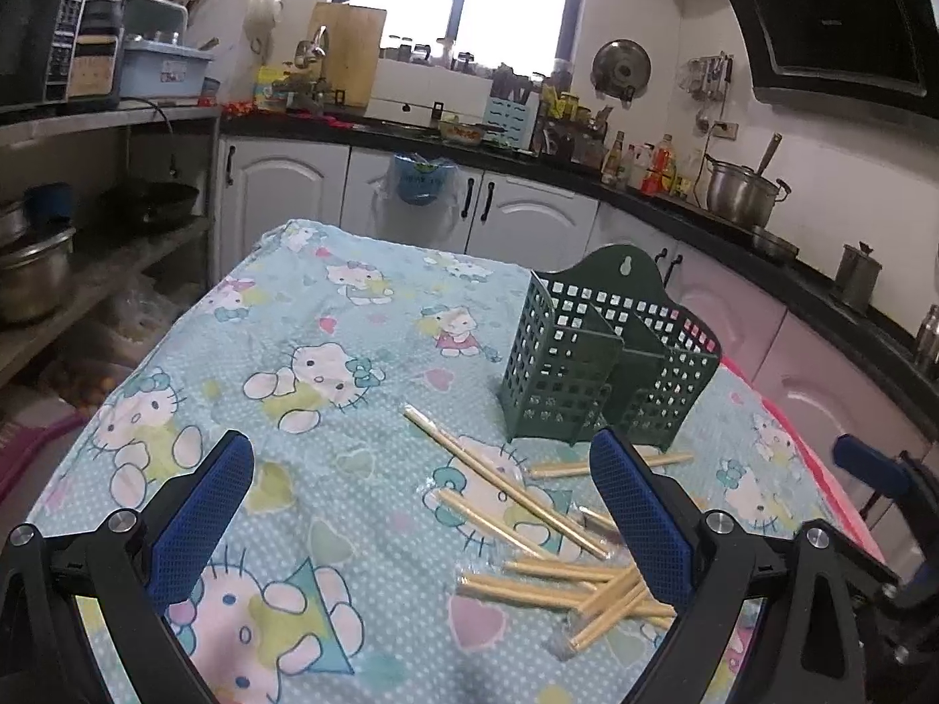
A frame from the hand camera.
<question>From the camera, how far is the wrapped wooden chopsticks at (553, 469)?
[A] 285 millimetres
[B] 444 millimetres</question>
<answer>A</answer>
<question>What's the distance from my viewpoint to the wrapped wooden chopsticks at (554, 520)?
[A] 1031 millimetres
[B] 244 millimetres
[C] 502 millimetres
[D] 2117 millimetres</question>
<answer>B</answer>
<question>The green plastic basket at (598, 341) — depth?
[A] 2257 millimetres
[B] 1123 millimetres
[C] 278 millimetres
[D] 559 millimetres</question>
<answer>C</answer>
